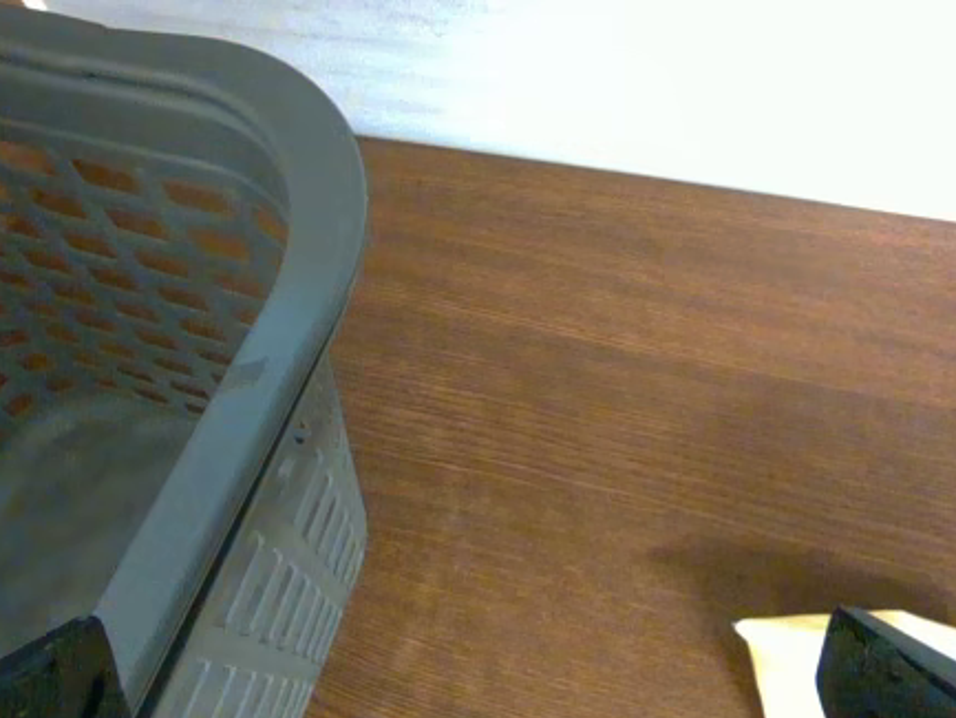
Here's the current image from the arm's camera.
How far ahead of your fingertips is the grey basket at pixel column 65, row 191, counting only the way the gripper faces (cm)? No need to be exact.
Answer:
Roughly 20cm ahead of the tips.
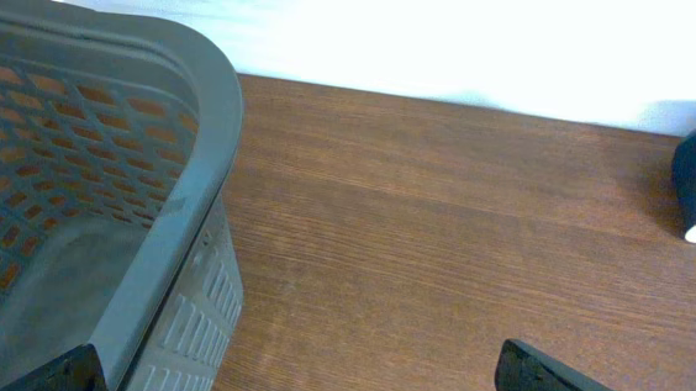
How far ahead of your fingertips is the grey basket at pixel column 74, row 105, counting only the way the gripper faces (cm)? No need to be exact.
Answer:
Roughly 20cm ahead of the tips.
